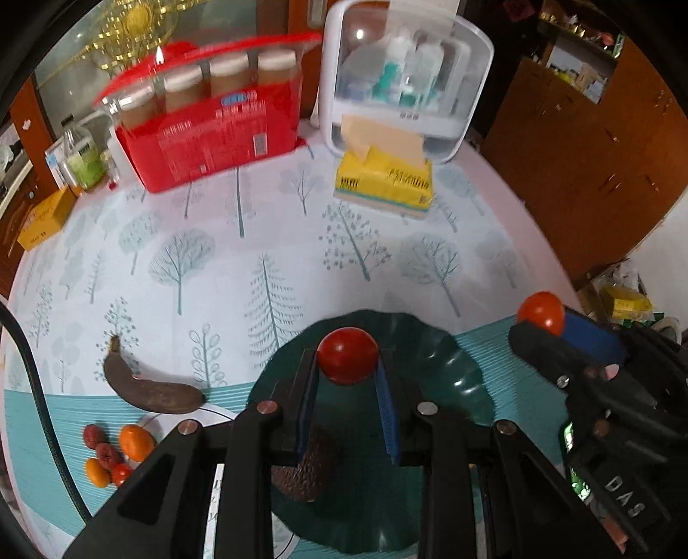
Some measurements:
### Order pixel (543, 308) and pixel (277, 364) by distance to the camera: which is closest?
pixel (543, 308)

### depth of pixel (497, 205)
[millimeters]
403 millimeters

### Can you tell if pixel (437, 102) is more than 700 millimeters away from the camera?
no

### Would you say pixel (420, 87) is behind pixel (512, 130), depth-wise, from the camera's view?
no

